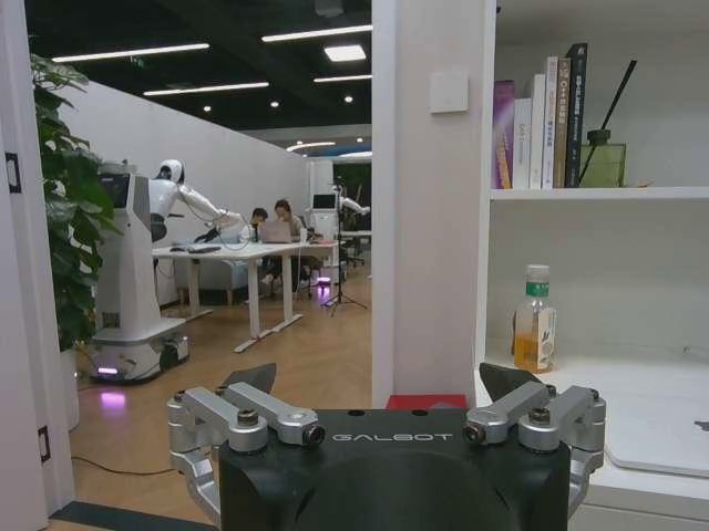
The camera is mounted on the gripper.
Give me the direct distance from the point at (281, 384) to the bottle at pixel (534, 320). Roughly is fine. Answer: About 209 centimeters.
With the bottle at pixel (534, 320) as zero, what's the depth of the point at (155, 38)? Roughly is fine. Answer: 535 centimeters farther.
Which one is closer up, the point at (153, 336) or the point at (686, 482)? Answer: The point at (686, 482).
Depth estimate for the point at (281, 384), please. Roughly is fine. Answer: It's about 265 centimeters away.
Which of the point at (465, 133) and the point at (249, 347) is at the front, depth-wise? Answer: The point at (465, 133) is in front.
